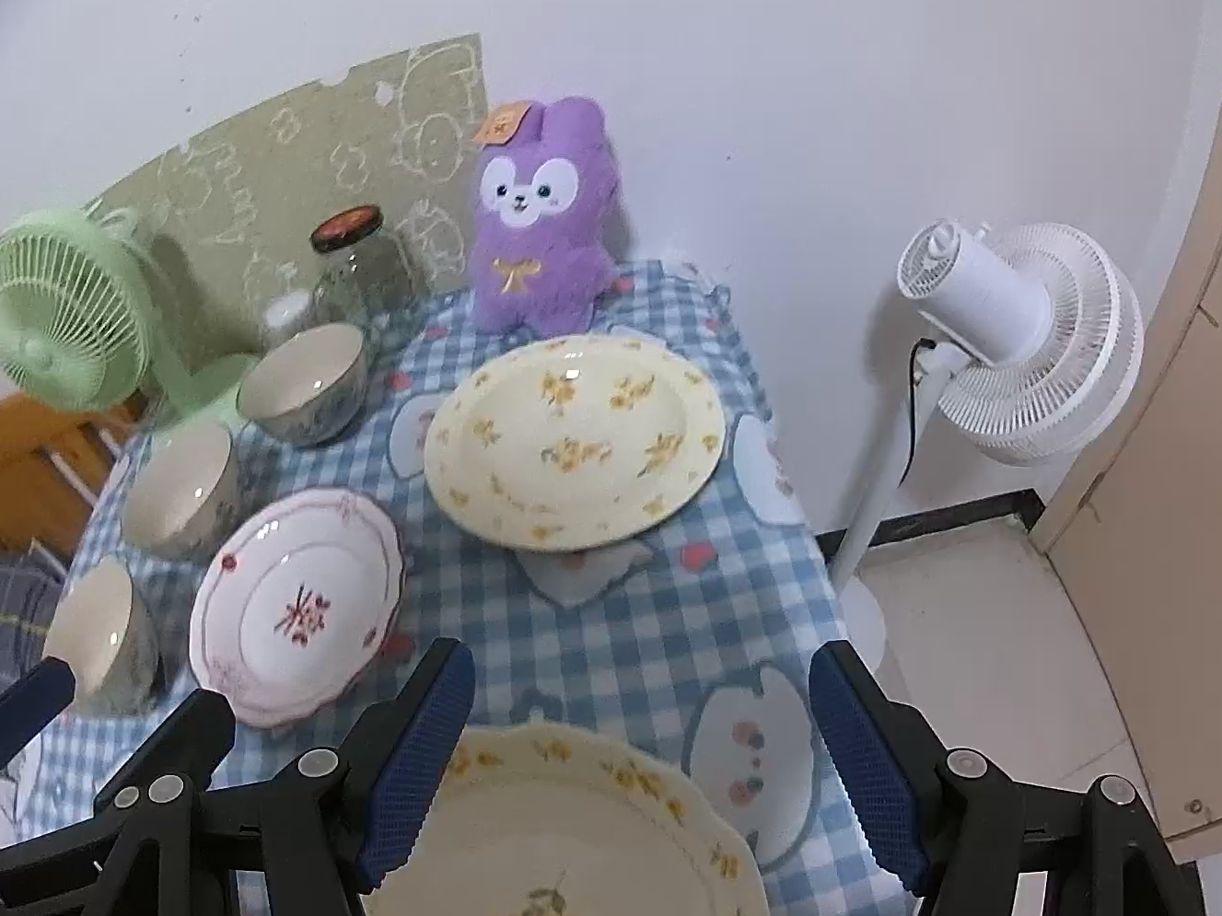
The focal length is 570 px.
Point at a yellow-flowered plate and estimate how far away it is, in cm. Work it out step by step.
Location: (576, 440)
Edges: (426, 479), (721, 406)
Apparent size = √((721 − 426)² + (479 − 406)²) = 304 px
True size ≈ 20.5 cm
Distance from the camera = focal length × true size / apparent size = 570 × 20.5 / 304 = 38.4 cm
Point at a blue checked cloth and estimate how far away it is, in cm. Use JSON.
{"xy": [626, 665], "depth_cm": 30.5}
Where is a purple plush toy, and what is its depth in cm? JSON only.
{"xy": [540, 261], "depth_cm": 44.3}
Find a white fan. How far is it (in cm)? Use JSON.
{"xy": [1036, 365], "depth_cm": 46.6}
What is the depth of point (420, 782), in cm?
8.3
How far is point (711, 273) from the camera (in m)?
0.610
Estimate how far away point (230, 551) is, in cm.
33.5
